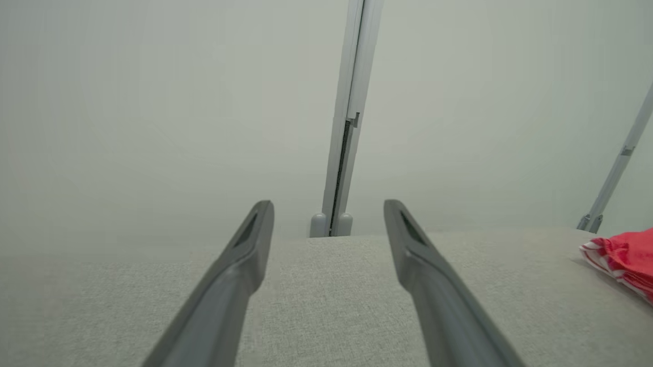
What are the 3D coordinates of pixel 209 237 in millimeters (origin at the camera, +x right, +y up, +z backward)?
(-273, -127, -648)

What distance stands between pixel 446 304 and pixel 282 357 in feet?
0.613

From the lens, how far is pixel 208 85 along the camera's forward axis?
1.742ft

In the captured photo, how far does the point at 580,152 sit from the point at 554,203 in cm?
18.1

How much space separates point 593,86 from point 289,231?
94.2cm

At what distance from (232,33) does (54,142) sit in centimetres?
38.2

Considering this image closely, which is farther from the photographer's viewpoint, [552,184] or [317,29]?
[552,184]

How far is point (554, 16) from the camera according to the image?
2.090 ft

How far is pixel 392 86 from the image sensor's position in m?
0.618

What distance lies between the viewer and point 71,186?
0.535m

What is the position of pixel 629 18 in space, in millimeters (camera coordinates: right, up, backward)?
(822, 450, -685)

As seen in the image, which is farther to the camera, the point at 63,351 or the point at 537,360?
the point at 537,360

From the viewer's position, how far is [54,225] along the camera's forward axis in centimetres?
55.4

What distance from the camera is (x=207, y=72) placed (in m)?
0.522

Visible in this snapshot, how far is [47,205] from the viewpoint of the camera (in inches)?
21.13

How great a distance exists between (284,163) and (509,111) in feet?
1.971

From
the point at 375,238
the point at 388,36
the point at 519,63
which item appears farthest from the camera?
the point at 519,63

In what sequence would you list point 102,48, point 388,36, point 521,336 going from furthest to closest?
point 388,36, point 102,48, point 521,336

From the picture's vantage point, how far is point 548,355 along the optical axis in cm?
22.7

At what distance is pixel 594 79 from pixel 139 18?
110.0 cm

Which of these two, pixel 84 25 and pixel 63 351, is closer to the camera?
pixel 63 351

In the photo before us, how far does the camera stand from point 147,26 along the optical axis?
1.549 ft

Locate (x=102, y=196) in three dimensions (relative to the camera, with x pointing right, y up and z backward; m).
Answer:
(-0.453, -0.027, -0.558)
